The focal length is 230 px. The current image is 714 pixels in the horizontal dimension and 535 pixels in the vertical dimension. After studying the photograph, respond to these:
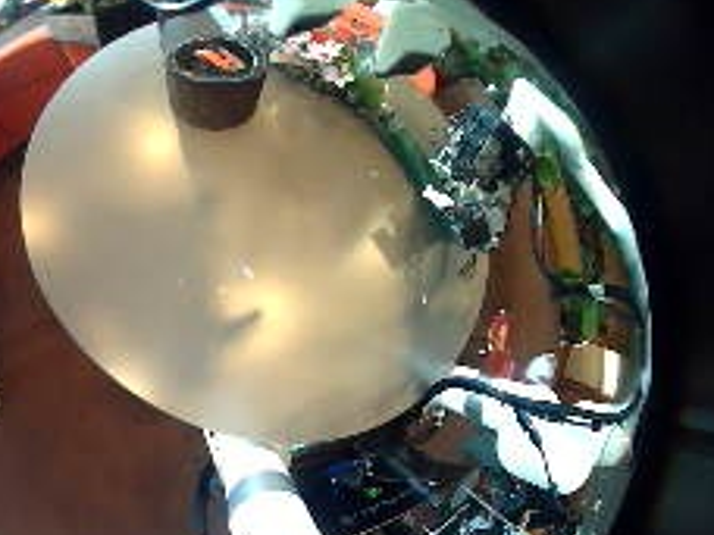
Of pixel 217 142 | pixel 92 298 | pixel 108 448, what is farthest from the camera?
pixel 108 448

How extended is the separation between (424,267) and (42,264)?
1.888ft

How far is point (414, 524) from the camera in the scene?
0.519m

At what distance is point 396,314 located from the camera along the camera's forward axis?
1.299ft

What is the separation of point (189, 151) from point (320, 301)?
0.875ft

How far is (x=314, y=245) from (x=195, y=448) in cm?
116.0

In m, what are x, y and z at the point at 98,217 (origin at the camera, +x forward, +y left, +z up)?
(0.170, 0.280, 0.092)

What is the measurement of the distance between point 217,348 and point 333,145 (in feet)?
1.151

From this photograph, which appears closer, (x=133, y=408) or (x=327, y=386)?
(x=327, y=386)

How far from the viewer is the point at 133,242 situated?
0.632 ft

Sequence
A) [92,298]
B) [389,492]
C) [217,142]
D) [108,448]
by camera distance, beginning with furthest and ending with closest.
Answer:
[108,448] → [389,492] → [217,142] → [92,298]

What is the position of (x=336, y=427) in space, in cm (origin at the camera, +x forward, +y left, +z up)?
(31.3, 1.1, -23.6)

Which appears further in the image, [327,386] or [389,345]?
[389,345]

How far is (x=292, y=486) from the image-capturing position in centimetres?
19.5

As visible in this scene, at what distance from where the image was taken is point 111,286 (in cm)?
16.7

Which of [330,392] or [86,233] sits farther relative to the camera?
[330,392]

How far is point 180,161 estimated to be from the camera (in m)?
0.242

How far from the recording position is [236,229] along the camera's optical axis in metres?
0.270

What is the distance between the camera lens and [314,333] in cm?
31.0

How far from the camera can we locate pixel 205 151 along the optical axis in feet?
0.865

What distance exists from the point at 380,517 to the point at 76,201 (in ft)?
2.082

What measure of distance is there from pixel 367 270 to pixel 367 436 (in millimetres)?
312

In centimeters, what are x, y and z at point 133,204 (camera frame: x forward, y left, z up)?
(19.9, 24.4, 10.0)
